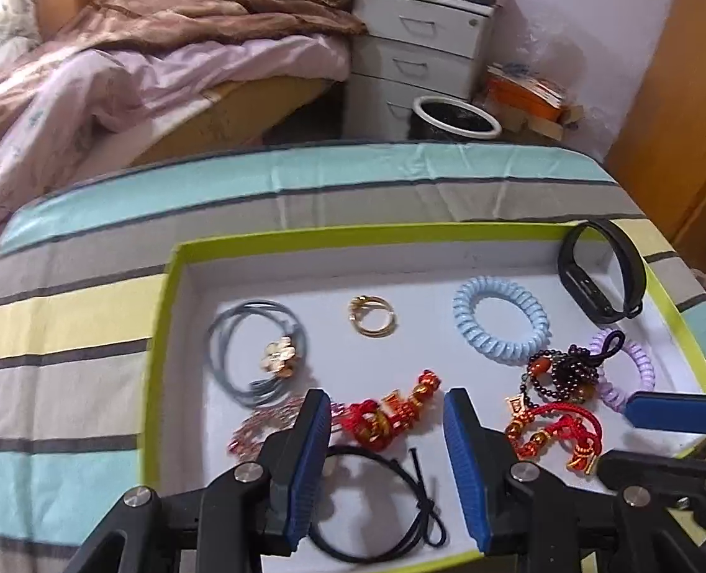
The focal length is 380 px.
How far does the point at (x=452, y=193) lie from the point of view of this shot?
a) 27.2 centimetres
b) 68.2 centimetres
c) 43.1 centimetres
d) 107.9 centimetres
a
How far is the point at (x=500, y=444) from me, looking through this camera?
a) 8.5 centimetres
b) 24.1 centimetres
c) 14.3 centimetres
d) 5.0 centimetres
a
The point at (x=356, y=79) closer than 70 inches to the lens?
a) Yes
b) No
a
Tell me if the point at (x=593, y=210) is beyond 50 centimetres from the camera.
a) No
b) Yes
a
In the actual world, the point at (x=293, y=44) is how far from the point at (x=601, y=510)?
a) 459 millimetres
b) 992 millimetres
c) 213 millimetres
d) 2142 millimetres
b
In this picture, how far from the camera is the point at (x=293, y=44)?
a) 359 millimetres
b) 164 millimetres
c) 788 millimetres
c
